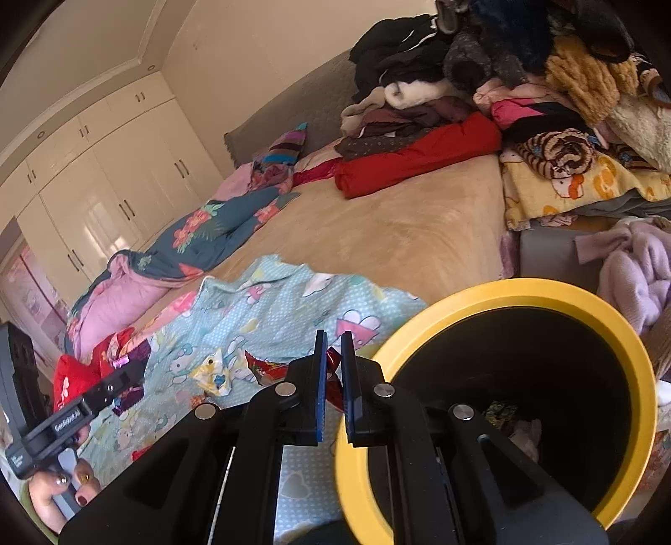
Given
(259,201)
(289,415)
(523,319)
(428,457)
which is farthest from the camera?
(259,201)

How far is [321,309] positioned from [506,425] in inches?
12.58

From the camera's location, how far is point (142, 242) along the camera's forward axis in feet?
7.127

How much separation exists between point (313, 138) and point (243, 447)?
166.8 cm

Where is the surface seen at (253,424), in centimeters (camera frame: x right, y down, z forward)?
(-2.3, 4.3, 6.3)

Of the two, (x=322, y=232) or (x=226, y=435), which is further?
(x=322, y=232)

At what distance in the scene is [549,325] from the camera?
7.10 inches

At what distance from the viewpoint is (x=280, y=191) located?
3.797ft

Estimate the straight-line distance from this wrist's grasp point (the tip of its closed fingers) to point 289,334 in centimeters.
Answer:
22.9

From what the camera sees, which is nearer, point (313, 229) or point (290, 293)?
point (290, 293)

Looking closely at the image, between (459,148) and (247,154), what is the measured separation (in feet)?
6.061

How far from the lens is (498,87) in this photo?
0.422 metres

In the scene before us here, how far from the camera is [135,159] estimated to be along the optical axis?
6.456 ft

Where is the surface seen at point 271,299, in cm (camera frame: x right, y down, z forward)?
(-10.6, 4.1, 43.4)

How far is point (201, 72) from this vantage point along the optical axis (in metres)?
1.720

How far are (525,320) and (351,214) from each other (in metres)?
0.503

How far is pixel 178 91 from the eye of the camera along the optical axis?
2041mm

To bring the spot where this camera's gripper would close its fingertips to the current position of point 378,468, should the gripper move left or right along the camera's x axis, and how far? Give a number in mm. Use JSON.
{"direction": "right", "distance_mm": 34}

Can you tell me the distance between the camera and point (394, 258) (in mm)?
390

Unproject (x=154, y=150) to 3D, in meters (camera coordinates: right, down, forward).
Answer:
(-2.008, -1.403, 2.120)

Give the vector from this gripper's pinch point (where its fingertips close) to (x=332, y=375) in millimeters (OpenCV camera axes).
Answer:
(-2, 9, -18)

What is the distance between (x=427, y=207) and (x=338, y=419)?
1.328ft

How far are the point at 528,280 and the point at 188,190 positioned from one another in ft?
10.216

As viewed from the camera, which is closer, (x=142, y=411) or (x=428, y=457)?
(x=428, y=457)

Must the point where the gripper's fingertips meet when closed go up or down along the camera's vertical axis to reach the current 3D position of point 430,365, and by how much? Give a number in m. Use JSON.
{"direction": "down", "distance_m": 0.051}

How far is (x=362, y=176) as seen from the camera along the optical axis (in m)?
0.678

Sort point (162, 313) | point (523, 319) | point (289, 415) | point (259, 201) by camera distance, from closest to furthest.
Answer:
point (289, 415) → point (523, 319) → point (162, 313) → point (259, 201)
